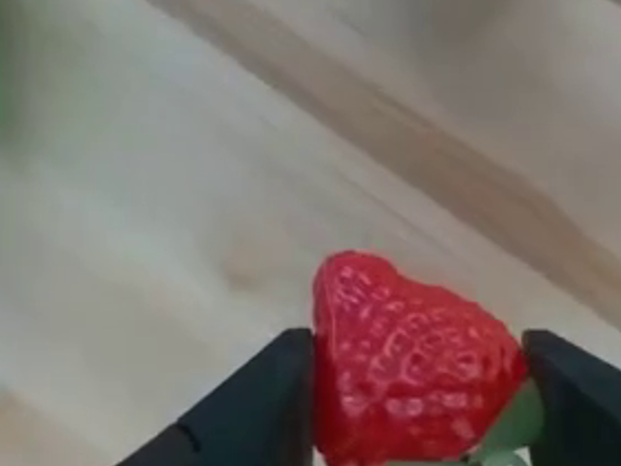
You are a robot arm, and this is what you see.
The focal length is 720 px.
viewer distance to the red toy strawberry at (413, 349): 10.2 cm
real distance the surface at (136, 440) to the red toy strawberry at (413, 349): 8.2 cm
the surface at (27, 100) depth from viewpoint: 14.3 cm
depth to the surface at (89, 123): 14.1 cm
